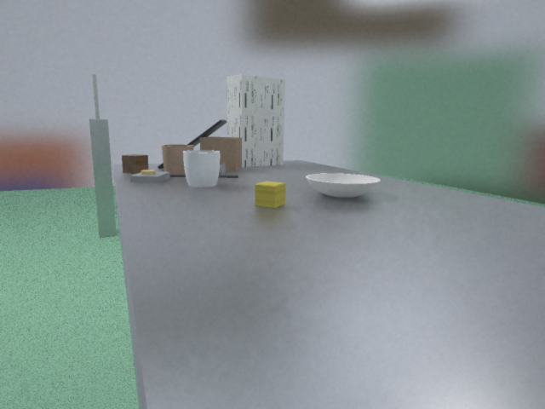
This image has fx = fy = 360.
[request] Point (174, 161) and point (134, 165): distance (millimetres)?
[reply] 84
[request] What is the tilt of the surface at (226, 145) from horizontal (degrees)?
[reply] 90
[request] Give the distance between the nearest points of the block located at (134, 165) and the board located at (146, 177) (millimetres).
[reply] 56
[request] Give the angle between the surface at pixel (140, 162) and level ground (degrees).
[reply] 90
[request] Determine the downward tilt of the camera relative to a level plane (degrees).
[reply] 12
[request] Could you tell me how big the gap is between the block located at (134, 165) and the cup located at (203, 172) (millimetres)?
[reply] 174
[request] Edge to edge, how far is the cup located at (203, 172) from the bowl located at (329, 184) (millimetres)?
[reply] 155
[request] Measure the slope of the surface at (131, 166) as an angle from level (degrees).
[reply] 90
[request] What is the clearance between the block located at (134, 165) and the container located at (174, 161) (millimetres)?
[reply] 32
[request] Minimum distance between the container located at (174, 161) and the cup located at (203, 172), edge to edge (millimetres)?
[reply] 119
